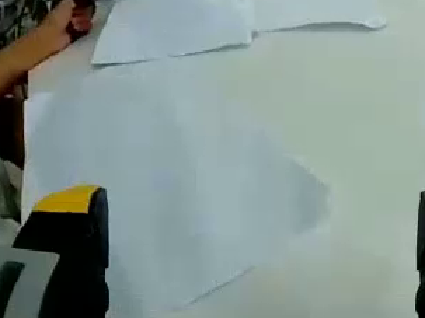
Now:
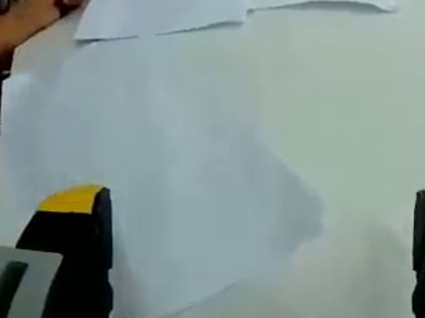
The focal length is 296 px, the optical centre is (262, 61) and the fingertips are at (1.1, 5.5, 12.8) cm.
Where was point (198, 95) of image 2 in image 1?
[214, 110]
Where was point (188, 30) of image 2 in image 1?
[198, 52]
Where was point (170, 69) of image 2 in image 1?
[186, 88]
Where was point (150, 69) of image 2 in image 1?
[167, 88]
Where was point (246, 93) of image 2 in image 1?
[256, 105]
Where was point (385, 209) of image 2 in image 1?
[386, 213]
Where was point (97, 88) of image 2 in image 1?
[119, 108]
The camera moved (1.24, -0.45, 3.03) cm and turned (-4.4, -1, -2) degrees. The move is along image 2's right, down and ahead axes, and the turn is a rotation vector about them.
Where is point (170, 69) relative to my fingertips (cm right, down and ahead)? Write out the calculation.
Same point in image 1: (186, 88)
Lens distortion: too large to triangulate
Estimated depth ~ 25.3 cm
Right of the camera ~ -8.2 cm
Down from the camera ~ 0.7 cm
Offset = (right, down, depth) - fingertips = (-8.2, 0.7, 25.3) - (1.1, 5.5, 12.8) = (-9.3, -4.8, 12.5) cm
Between the fingers? no
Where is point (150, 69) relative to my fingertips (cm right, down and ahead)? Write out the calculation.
Same point in image 1: (167, 88)
Lens distortion: too large to triangulate
Estimated depth ~ 25.6 cm
Right of the camera ~ -10.2 cm
Down from the camera ~ 0.7 cm
Offset = (right, down, depth) - fingertips = (-10.2, 0.7, 25.6) - (1.1, 5.5, 12.8) = (-11.3, -4.8, 12.8) cm
Between the fingers? no
